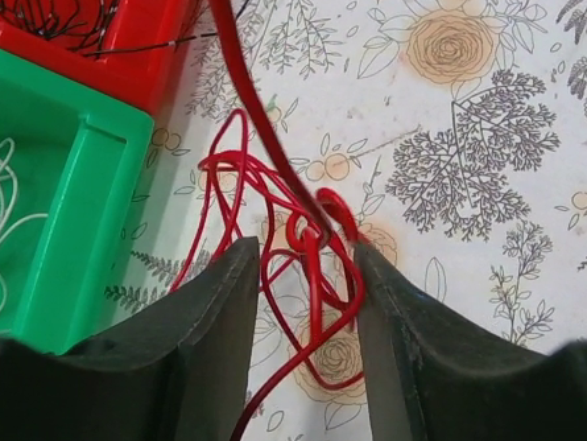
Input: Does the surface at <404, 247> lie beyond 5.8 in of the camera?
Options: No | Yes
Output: Yes
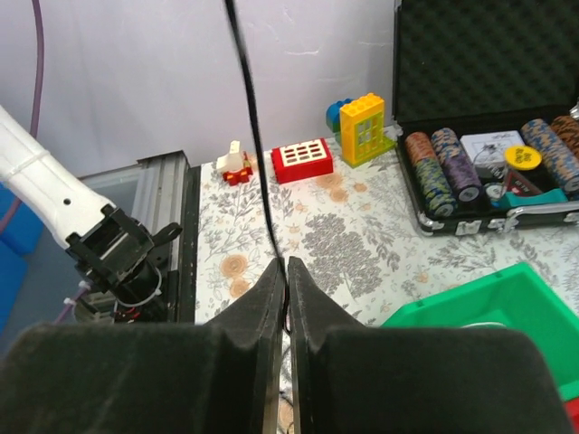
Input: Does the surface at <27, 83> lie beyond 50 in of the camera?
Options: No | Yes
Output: No
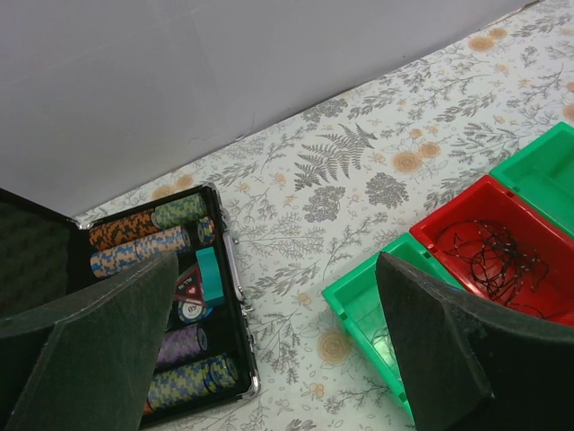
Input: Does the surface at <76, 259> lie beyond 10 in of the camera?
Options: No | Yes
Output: Yes
